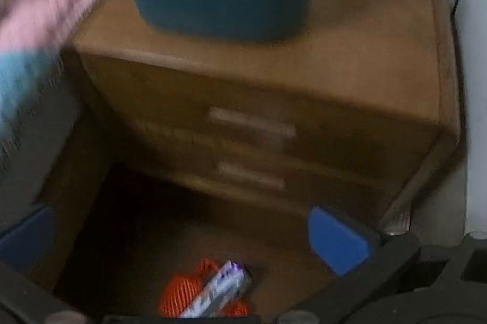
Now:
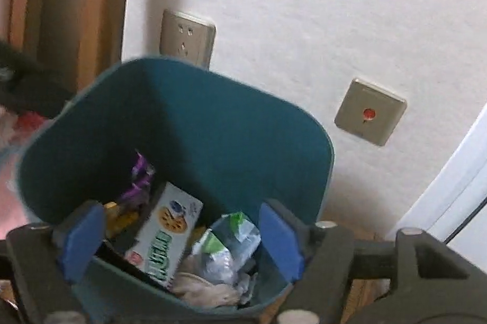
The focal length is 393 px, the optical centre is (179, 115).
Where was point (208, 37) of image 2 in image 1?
out of view
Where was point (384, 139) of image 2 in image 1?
out of view
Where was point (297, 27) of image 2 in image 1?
out of view
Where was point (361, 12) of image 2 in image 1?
out of view
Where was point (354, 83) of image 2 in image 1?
out of view
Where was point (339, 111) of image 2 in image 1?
out of view
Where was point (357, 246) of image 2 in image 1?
on the gripper
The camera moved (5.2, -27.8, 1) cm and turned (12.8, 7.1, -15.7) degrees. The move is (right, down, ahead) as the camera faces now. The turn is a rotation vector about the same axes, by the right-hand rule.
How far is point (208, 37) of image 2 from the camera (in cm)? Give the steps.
Match in image 1: out of view, so can't triangulate
Depth by eye ≈ 56.6 cm
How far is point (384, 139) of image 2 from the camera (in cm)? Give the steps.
Match in image 1: out of view, so can't triangulate
Depth by eye ≈ 52.9 cm
